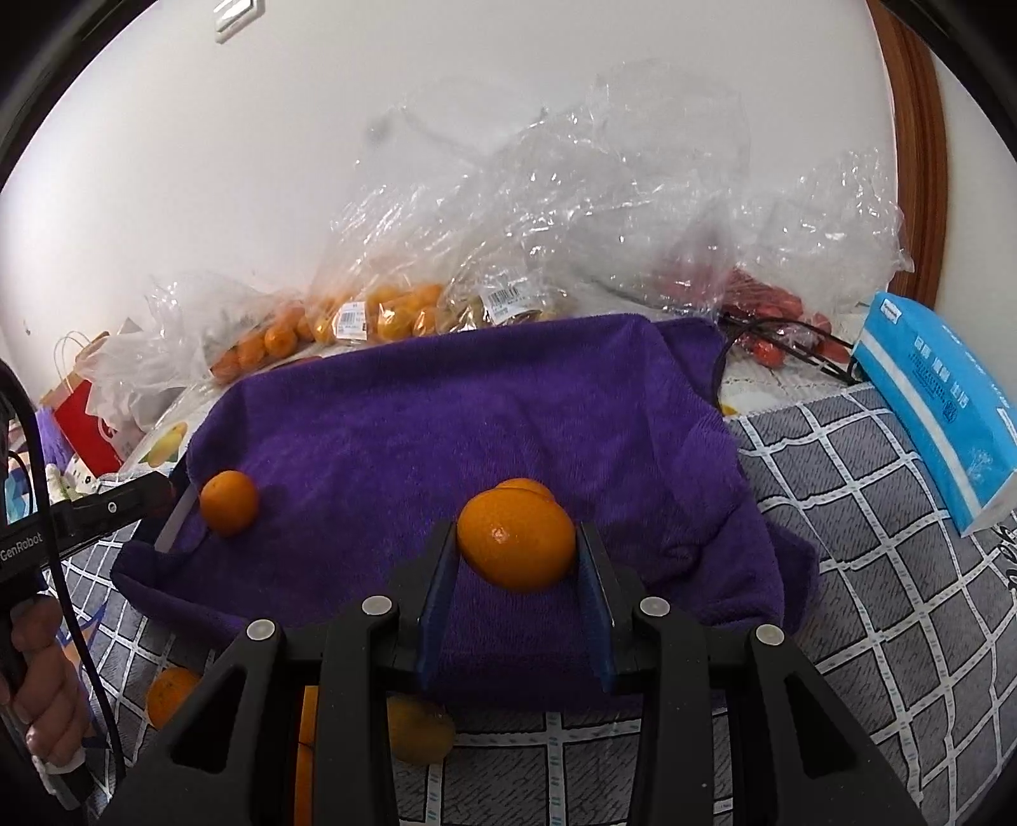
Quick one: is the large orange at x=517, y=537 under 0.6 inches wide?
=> nope
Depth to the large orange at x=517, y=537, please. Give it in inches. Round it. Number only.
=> 4
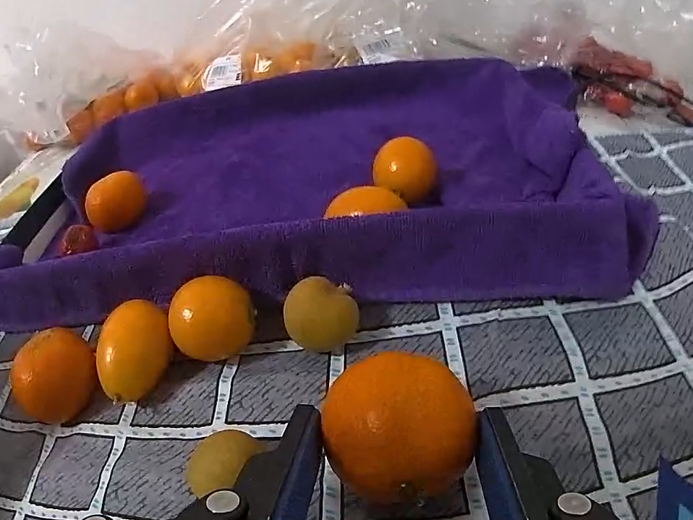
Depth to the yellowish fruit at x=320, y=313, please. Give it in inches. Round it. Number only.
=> 6
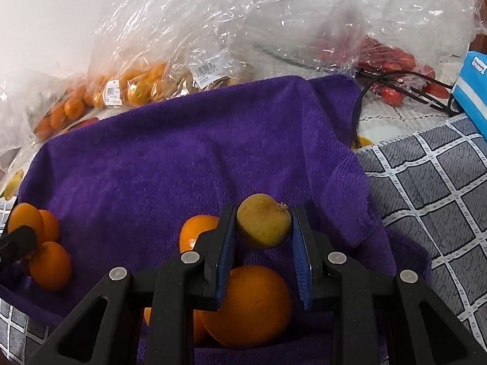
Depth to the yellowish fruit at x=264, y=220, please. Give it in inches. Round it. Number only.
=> 4
